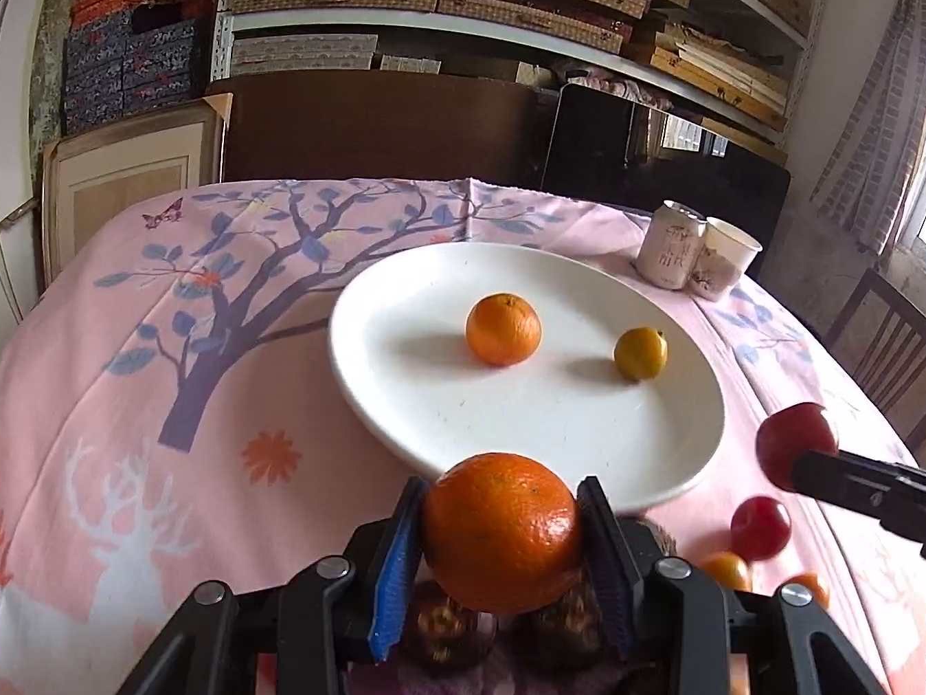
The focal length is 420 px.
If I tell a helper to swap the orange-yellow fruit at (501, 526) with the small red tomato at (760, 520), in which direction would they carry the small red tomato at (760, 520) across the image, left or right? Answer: left
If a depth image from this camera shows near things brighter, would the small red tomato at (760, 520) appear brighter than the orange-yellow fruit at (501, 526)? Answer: no
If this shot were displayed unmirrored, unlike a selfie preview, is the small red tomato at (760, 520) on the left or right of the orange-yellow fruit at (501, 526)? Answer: right
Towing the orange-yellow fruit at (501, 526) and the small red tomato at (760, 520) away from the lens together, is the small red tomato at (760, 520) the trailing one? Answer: no
